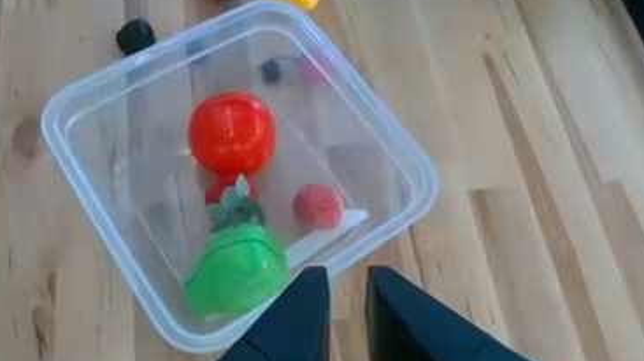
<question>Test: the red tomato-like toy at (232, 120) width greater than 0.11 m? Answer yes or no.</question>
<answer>No</answer>
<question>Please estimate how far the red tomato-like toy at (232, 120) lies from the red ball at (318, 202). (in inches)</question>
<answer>About 3.1 in</answer>
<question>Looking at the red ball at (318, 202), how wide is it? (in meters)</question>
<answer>About 0.032 m</answer>
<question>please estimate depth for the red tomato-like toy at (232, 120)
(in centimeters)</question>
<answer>About 34.0 cm</answer>
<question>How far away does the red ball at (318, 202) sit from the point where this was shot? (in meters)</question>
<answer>About 0.370 m</answer>
